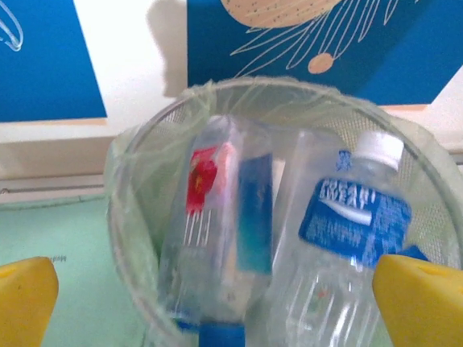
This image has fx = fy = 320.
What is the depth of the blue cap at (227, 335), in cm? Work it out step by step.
Actual size ≈ 3.0 cm
Edge pixels: (199, 335), (245, 335)
Apparent size = 245 - 199 = 46 px
Depth = focal length * actual size / apparent size = 320 * 3.0 / 46 = 20.9 cm
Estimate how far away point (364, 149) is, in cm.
21.8
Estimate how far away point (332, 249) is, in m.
0.196
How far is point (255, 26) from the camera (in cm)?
38.9
